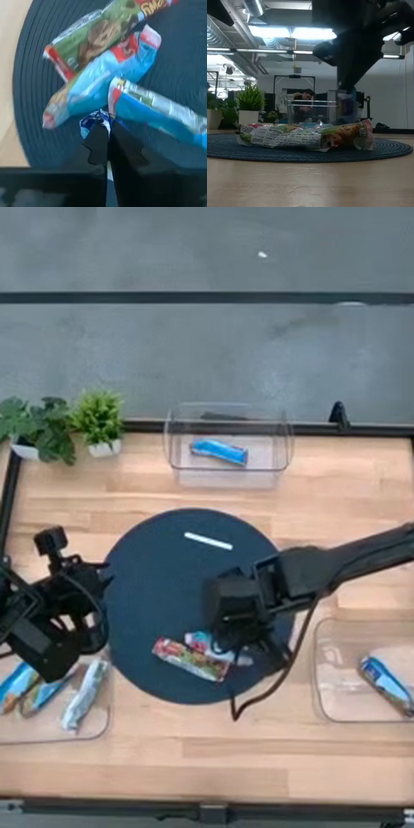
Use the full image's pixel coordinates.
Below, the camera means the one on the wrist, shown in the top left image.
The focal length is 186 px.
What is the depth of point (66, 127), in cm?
18.3
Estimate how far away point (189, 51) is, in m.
0.180
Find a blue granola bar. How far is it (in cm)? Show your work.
Pixel: (166, 115)
Endpoints: (166, 132), (176, 103)
Size in pixels = √((176 - 166)² + (132 - 103)²) = 31 px
Physical size ≈ 2.8 cm
Depth = focal length · physical size / size in pixels = 186 · 2.8 / 31 = 16.8 cm
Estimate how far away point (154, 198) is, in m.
0.048
